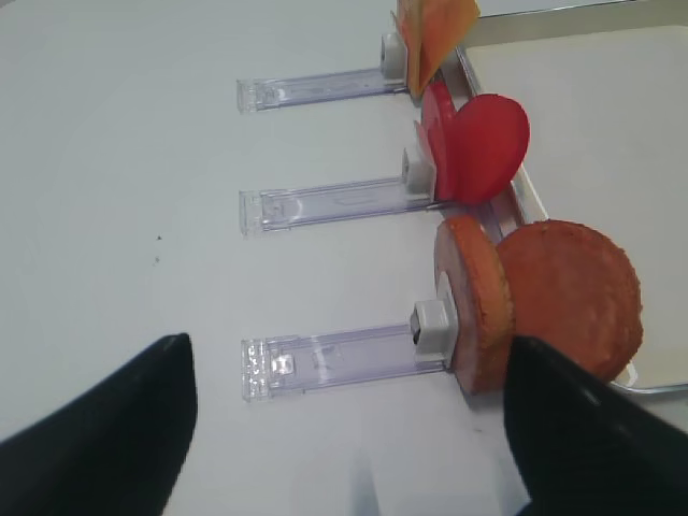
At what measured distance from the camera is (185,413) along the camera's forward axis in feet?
0.413

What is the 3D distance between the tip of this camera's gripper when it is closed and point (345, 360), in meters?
0.225

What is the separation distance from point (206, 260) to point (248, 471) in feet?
0.499

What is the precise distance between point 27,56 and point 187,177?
0.267 meters

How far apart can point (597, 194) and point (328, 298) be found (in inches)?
8.65

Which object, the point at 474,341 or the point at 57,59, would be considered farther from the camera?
the point at 57,59

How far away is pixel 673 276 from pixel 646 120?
5.98 inches

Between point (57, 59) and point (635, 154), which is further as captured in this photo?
point (57, 59)

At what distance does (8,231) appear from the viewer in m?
0.416

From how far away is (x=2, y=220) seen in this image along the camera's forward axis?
0.423 metres

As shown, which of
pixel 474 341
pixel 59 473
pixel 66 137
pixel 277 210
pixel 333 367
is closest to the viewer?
pixel 59 473

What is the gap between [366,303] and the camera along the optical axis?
1.190ft

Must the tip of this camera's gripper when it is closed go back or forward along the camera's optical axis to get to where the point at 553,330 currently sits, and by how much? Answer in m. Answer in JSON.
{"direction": "forward", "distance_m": 0.161}

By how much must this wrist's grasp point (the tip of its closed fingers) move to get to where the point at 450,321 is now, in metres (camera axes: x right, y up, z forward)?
(0.058, -0.021, 0.173)

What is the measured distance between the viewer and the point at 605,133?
43.8 cm

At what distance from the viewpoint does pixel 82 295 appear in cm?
38.0

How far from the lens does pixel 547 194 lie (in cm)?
40.7

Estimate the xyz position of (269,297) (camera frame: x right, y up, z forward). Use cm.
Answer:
(-5.3, -4.5, 37.0)

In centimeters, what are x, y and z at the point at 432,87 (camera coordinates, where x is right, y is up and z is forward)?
(6.4, 10.7, 38.5)

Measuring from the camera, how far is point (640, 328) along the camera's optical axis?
10.19 inches

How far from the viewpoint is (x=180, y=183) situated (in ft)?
1.430

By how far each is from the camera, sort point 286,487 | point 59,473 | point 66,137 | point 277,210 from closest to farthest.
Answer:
1. point 59,473
2. point 286,487
3. point 277,210
4. point 66,137

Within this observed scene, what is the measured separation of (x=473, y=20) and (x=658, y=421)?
36.7 centimetres

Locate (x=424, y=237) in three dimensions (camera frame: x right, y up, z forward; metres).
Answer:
(0.059, -0.002, 0.393)

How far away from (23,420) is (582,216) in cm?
40.2

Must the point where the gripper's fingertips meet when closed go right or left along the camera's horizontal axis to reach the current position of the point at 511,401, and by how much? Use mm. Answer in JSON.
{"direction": "right", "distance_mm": 39}

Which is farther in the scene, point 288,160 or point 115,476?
point 288,160
